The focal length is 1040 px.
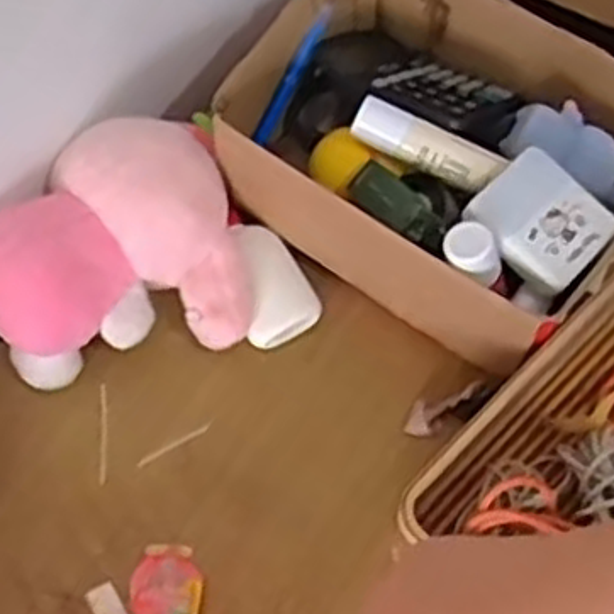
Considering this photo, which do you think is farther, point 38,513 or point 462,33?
point 462,33

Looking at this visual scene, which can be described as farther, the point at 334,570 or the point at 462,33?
the point at 462,33

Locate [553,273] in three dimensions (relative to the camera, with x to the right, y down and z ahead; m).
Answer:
(0.165, -0.022, 0.705)

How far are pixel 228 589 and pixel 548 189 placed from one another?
35.5 cm

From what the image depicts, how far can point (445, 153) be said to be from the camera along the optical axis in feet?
2.475

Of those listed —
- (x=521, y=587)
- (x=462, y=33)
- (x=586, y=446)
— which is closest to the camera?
(x=521, y=587)

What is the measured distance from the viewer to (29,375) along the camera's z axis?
75.8cm

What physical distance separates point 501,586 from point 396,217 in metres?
0.435

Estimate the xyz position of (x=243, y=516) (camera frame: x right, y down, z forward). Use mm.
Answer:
(-46, 151, 747)

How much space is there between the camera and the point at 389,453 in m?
0.779

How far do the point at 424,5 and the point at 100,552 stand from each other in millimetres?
490

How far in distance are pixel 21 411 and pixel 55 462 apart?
4.7cm

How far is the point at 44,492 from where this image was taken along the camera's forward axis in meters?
0.740

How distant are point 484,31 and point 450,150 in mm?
127

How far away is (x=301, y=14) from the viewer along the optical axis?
779 mm

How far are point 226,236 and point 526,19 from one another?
277 millimetres

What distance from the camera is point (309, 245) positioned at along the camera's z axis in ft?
2.627

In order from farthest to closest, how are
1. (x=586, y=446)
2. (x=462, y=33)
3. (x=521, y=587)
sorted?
1. (x=462, y=33)
2. (x=586, y=446)
3. (x=521, y=587)

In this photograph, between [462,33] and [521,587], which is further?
[462,33]

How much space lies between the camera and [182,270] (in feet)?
2.498

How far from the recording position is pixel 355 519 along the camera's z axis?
764 millimetres

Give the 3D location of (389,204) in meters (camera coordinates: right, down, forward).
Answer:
(0.058, -0.072, 0.737)

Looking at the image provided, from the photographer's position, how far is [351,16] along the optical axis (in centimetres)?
84.7
